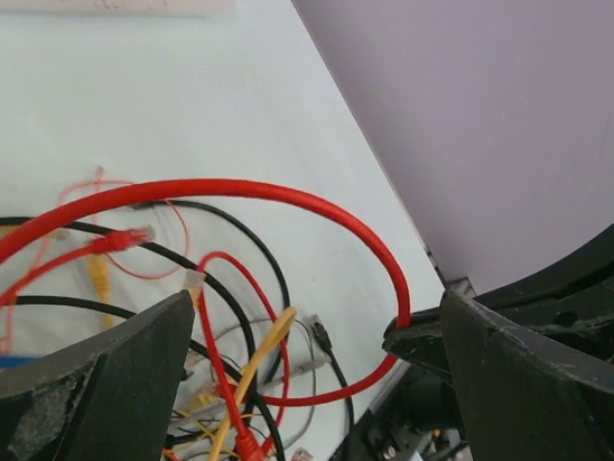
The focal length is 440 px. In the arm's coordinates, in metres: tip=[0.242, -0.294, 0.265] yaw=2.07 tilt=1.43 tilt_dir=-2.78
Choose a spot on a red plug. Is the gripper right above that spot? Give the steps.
Red plug: pixel (120, 240)
Spot straight below the gripper: (79, 400)
Offset right in the picture: about -0.017 m, ignoring height (the point only appears right of the landing spot because of the viewpoint)
Offset up in the picture: about 0.096 m
Picture right, in the arm's axes = (cos(yaw), sin(yaw)) = (cos(2.07), sin(2.07)) = (-0.479, 0.878)
Picture up, in the arm's axes = (-sin(yaw), cos(yaw)) = (-0.878, -0.479)
Move = offset right * picture right + offset up * picture up = -0.017 * (-0.479, 0.878) + 0.096 * (-0.878, -0.479) = (-0.076, -0.061) m
New position = tip + move = (0.242, -0.294) + (-0.076, -0.061) = (0.166, -0.355) m
Length of the move = sqrt((-0.076)^2 + (-0.061)^2) = 0.097 m
Lined up (within 0.02 m)? 0.097 >= 0.02, so no
